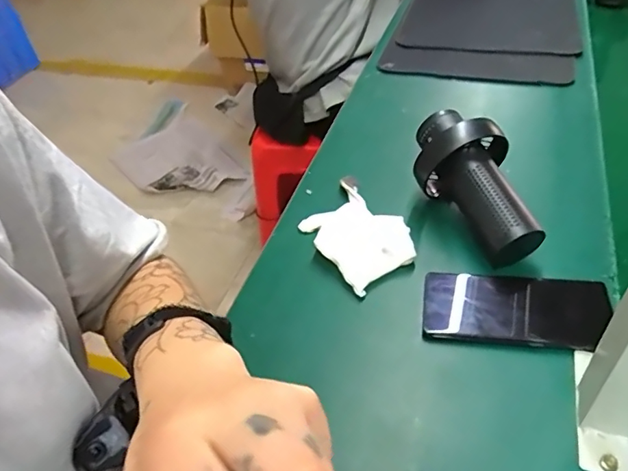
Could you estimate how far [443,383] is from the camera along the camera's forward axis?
0.40 m

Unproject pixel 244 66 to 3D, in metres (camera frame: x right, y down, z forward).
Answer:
(-0.273, -0.676, 2.034)

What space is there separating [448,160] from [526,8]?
52.9cm

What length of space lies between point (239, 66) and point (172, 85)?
0.32 meters

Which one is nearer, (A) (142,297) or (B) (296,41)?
(A) (142,297)

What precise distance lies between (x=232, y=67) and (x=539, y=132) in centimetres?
166.5

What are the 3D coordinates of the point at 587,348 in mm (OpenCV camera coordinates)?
(225, 92, 394)

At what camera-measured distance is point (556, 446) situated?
35.2 centimetres

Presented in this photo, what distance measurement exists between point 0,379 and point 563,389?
0.37 meters

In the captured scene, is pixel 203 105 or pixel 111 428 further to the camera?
pixel 203 105

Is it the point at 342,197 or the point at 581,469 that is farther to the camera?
the point at 342,197

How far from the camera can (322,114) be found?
3.433 ft

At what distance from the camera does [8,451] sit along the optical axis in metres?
0.23

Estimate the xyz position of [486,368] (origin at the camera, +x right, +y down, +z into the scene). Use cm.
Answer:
(14.2, 11.0, 40.2)

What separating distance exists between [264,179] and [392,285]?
80.0cm

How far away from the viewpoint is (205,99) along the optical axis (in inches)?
83.48

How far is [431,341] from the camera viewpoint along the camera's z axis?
42.9 cm

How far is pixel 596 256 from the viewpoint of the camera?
18.71 inches

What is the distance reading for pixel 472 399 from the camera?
38.9 centimetres

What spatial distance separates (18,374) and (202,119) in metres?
1.89

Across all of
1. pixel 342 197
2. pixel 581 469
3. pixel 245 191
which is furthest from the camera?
pixel 245 191

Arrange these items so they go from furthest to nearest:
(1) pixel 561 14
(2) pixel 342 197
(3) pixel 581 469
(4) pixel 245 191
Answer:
(4) pixel 245 191
(1) pixel 561 14
(2) pixel 342 197
(3) pixel 581 469

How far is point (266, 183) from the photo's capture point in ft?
4.05
